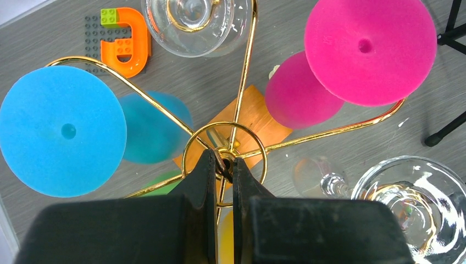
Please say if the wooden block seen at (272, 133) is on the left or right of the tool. right
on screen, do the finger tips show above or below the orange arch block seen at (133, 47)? below
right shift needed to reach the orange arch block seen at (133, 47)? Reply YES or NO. NO
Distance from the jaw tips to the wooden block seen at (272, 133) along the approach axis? 0.210 m
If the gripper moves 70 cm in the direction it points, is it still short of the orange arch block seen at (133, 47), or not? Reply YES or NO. NO
